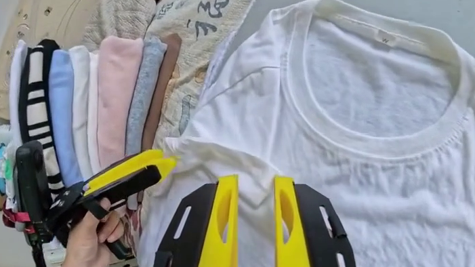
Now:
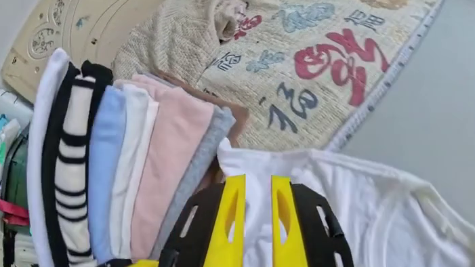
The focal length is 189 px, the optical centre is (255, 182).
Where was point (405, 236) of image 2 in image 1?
[328, 57]
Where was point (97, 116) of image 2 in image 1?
[50, 71]
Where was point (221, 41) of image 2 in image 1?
[157, 0]
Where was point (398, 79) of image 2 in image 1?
out of view
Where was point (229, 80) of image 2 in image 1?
[164, 22]
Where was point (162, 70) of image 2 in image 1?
hidden
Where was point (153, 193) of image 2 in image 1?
[108, 122]
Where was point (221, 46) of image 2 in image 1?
[158, 3]
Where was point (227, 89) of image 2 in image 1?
[163, 30]
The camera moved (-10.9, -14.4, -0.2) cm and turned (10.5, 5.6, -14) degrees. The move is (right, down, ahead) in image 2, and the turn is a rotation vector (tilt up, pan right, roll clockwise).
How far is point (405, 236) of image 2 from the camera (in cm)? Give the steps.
In image 1: (328, 57)
Lens distortion: too large to triangulate
Depth by eye ≈ 19.2 cm
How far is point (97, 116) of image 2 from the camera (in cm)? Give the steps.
In image 1: (50, 71)
Lens distortion: too large to triangulate
Depth by eye ≈ 16.4 cm
